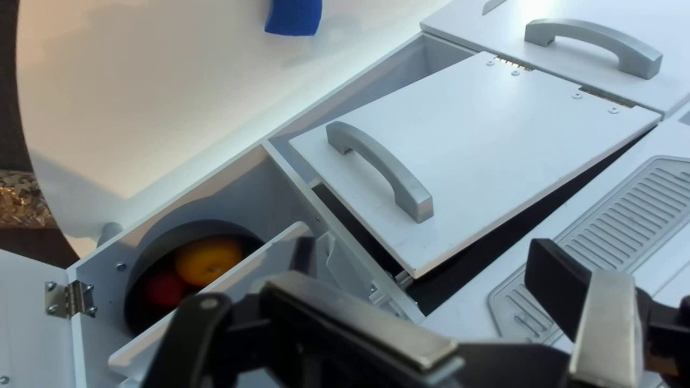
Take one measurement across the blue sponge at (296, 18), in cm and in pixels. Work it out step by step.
True size ~ 6.2 cm
Edges: (267, 18), (320, 18)
Size in pixels = 320 - 267 = 53 px
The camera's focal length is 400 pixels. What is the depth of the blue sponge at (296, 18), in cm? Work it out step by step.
Distance = focal length * true size / size in pixels = 400 * 6.2 / 53 = 46.8 cm
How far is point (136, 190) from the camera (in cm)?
48.3
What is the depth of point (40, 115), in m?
0.394
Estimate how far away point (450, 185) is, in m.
0.285
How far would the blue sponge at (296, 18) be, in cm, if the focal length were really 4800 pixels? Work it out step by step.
Distance = focal length * true size / size in pixels = 4800 * 6.2 / 53 = 561.5 cm
